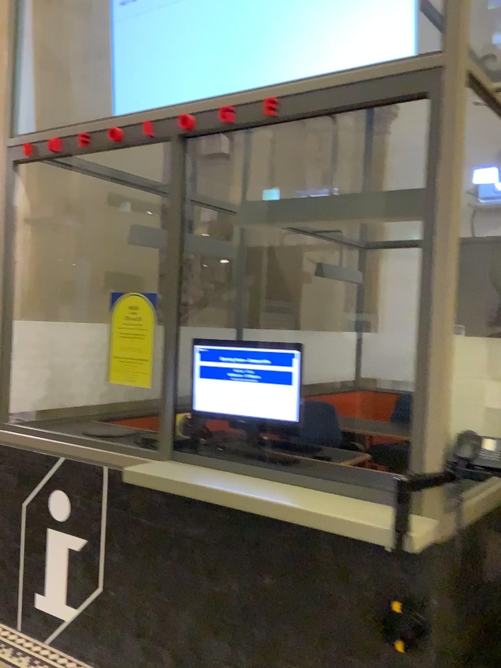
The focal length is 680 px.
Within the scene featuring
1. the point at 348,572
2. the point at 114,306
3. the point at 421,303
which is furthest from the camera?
the point at 114,306

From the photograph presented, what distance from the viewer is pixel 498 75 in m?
2.86

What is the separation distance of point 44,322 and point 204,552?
1783 millimetres

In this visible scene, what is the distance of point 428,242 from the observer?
2.23 meters

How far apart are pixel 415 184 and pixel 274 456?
125cm

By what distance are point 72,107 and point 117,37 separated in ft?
3.22

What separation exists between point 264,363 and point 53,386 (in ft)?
5.21

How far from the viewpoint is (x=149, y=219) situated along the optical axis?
4.52 m

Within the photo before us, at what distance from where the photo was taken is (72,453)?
317 cm

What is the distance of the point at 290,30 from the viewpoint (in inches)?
121

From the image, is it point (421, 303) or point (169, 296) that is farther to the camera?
point (169, 296)

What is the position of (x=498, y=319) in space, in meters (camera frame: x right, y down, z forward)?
(1.02, -0.06, 2.81)

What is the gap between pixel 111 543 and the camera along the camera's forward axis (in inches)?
121

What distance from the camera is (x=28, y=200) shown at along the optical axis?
3855mm

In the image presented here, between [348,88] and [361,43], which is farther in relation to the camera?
[361,43]

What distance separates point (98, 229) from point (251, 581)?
271 centimetres

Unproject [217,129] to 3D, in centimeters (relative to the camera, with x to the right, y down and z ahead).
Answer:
(-14, -84, 281)

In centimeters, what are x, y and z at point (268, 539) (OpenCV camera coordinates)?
(7, 78, 258)

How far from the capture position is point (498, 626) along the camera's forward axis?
296cm

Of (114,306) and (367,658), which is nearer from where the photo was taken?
(367,658)

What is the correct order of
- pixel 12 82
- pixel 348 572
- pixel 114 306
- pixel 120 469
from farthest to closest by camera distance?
1. pixel 12 82
2. pixel 114 306
3. pixel 120 469
4. pixel 348 572

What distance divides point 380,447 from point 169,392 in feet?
3.07

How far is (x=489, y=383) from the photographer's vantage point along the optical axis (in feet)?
9.27
